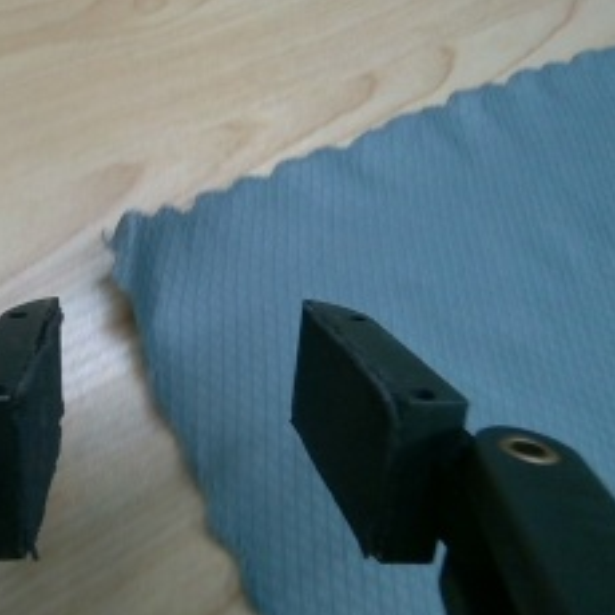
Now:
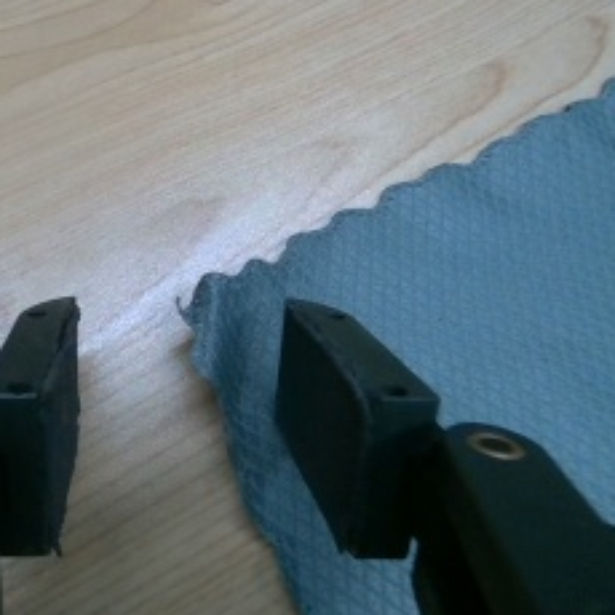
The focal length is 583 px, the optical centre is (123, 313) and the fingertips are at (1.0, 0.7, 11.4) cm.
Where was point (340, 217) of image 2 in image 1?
[241, 182]
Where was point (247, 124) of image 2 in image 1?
[167, 107]
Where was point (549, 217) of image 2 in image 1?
[406, 191]
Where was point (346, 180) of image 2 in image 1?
[247, 156]
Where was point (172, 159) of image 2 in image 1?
[103, 131]
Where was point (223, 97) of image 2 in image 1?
[148, 85]
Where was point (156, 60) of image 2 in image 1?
[92, 53]
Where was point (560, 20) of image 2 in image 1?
[419, 46]
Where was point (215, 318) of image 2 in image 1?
[132, 246]
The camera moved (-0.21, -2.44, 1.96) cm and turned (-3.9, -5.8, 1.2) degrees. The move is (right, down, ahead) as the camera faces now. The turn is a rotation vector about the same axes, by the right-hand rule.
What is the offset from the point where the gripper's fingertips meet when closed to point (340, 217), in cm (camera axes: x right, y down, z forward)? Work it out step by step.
Same point in image 1: (241, 182)
Lens distortion: small
With the camera's turn undone = (241, 182) rotated by (3.9, 5.8, -1.2) degrees = (303, 132)
Parallax in y = 132 − 217 = -85 px
Pixels from centre = 132 − 313 = -181 px
Depth = (focal length × move down − pixels from centre × move ahead) ÷ parallax = (583 × (-2.44) − (-181) × 1.96) ÷ (-85) = (-1422.52 − (-354.76)) ÷ (-85) = -1067.76 ÷ (-85) = 12.6 cm
Right of the camera = (x − centre x) × depth ÷ focal length = (340 − 123) × 12.6 ÷ 583 = 4.7 cm
Down from the camera = (y − centre y) × depth ÷ focal length = (217 − 313) × 12.6 ÷ 583 = -2.1 cm
Offset = (right, down, depth) − fingertips = (4.7, -2.1, 12.6) − (1.0, 0.7, 11.4) = (3.7, -2.8, 1.2) cm
Would closing now pinch that exact spot? no
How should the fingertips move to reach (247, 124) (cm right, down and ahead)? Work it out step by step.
Same point in image 1: (167, 107)
Lens distortion: small
With the camera's turn undone = (167, 107) rotated by (3.9, 5.8, -1.2) degrees = (224, 57)
Parallax in y = 57 − 124 = -67 px
Pixels from centre = 57 − 313 = -256 px
Depth = (focal length × move down − pixels from centre × move ahead) ÷ parallax = (583 × (-2.44) − (-256) × 1.96) ÷ (-67) = (-1422.52 − (-501.76)) ÷ (-67) = -920.76 ÷ (-67) = 13.7 cm
Right of the camera = (x − centre x) × depth ÷ focal length = (247 − 123) × 13.7 ÷ 583 = 2.9 cm
Down from the camera = (y − centre y) × depth ÷ focal length = (124 − 313) × 13.7 ÷ 583 = -4.4 cm
Offset = (right, down, depth) − fingertips = (2.9, -4.4, 13.7) − (1.0, 0.7, 11.4) = (1.9, -5.1, 2.3) cm
Would closing now pinch that exact spot? no
